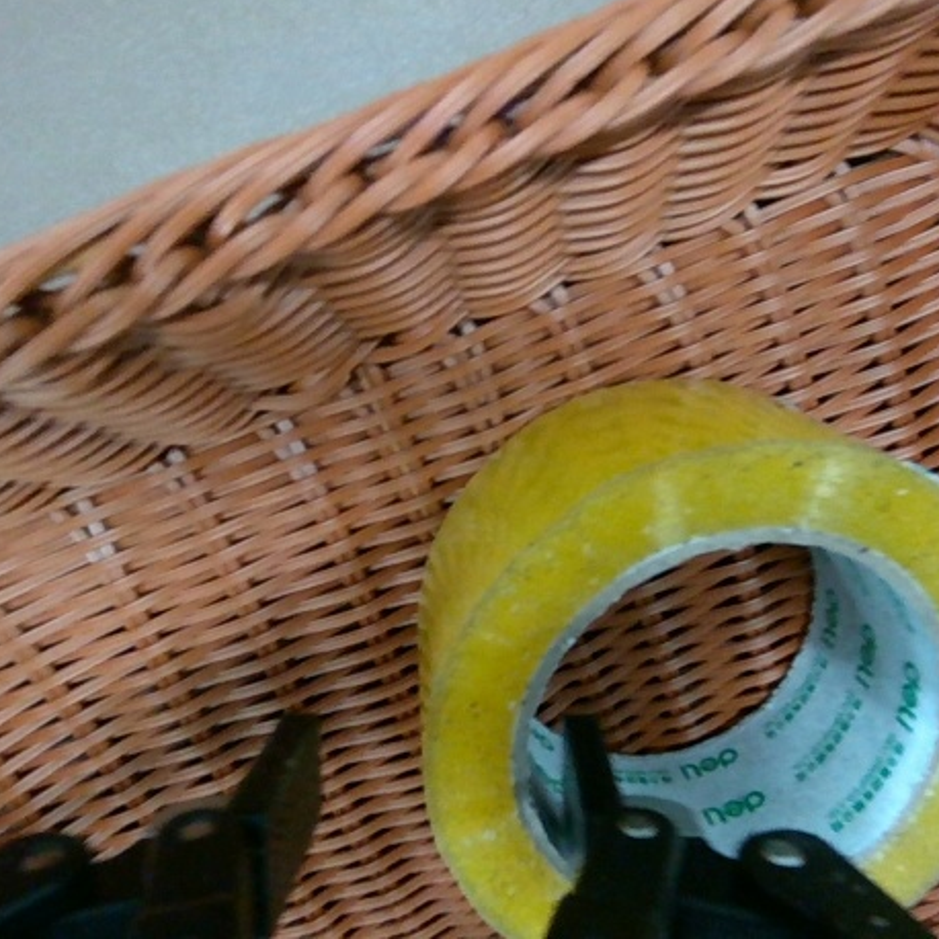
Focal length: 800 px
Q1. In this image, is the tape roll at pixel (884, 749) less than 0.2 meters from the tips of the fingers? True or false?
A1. True.

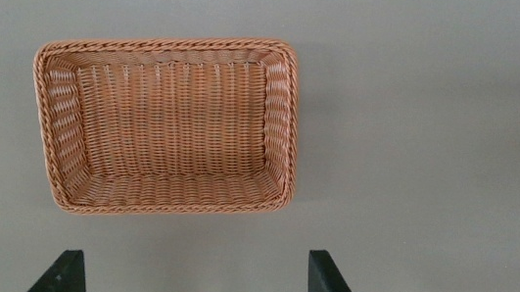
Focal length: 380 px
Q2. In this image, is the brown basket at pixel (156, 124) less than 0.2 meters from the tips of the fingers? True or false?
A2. False.

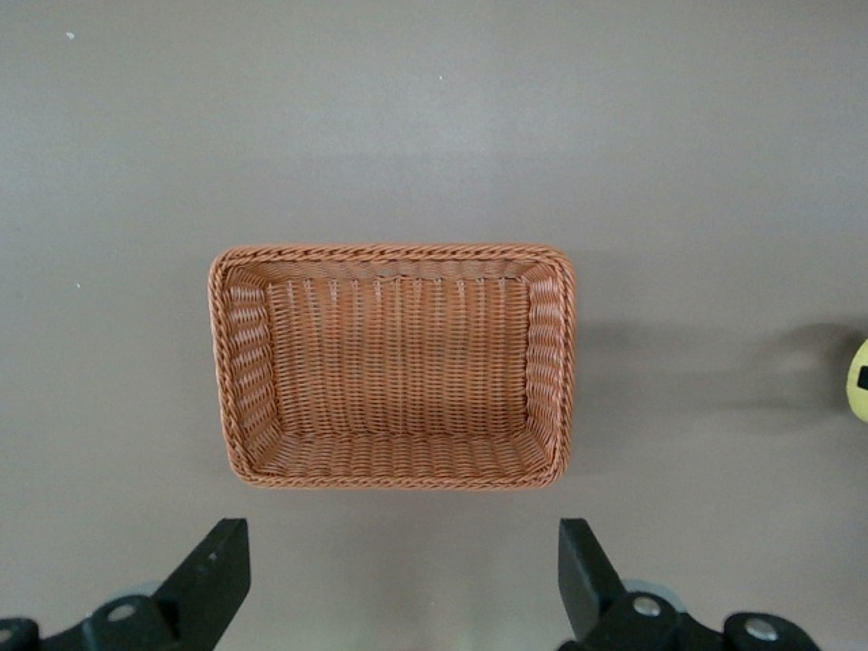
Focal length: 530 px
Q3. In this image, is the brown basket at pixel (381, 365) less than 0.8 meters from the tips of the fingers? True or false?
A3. True.

